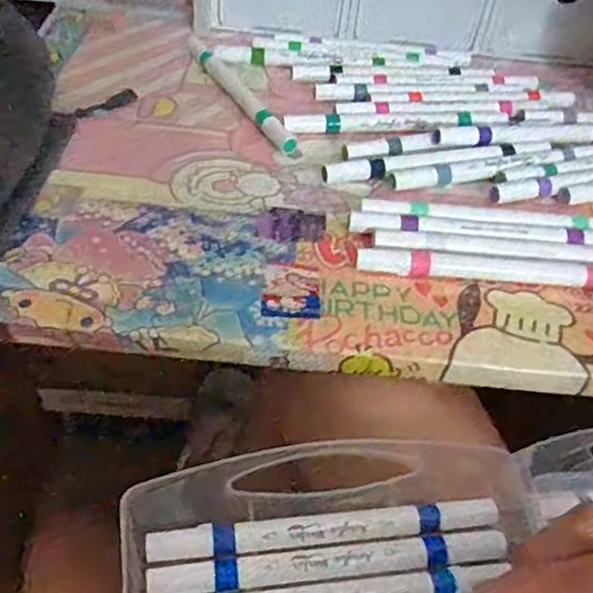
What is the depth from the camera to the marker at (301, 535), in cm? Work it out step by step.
Edge pixels: (144, 548), (498, 513)
Physical size across the line of sight ~ 16.4 cm
Size in pixels = sqrt((498 - 144)**2 + (548 - 513)**2) = 356 px
Focal length ~ 650 px
Depth = focal length * physical size / size in pixels = 650 * 16.4 / 356 = 29.9 cm
